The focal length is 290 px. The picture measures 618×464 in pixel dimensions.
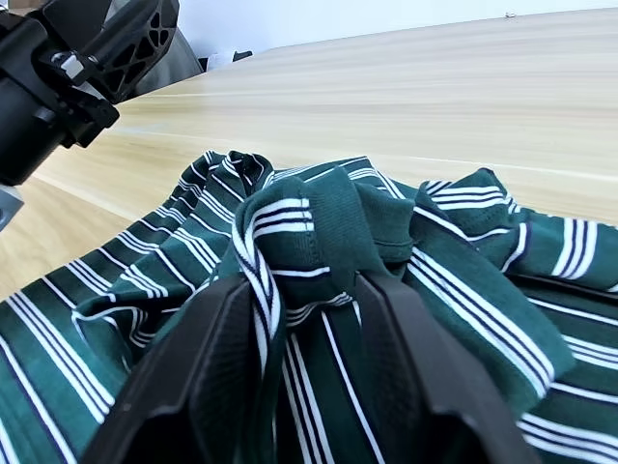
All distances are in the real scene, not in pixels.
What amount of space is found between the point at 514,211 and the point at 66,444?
20.9 centimetres

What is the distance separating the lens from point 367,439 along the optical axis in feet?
0.314

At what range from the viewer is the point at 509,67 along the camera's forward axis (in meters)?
0.353

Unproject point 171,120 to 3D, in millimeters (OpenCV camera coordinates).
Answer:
(-240, -227, 511)

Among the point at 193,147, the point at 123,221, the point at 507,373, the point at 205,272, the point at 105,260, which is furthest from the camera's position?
the point at 193,147

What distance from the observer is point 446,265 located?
111 mm

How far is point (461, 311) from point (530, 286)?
4.4 cm

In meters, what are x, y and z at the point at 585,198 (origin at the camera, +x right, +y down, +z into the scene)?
(0.159, -0.030, 0.167)

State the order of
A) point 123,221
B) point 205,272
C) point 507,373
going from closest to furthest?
1. point 507,373
2. point 205,272
3. point 123,221

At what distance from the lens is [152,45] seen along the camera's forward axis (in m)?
0.156

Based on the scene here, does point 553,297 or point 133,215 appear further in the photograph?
point 133,215

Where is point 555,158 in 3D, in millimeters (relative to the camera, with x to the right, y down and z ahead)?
(170, -64, 202)

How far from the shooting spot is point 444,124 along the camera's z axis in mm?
276

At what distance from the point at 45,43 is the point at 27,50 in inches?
0.42

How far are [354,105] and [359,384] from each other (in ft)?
1.155

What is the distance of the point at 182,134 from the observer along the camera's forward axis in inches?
16.97

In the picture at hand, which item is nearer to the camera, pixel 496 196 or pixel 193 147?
pixel 496 196

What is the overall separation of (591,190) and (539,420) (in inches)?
5.92

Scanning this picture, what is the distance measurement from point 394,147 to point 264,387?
0.784 ft

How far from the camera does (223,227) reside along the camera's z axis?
196mm

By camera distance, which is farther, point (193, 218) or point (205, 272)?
point (193, 218)

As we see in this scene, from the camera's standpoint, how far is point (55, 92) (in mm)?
144

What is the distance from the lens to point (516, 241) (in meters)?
0.115
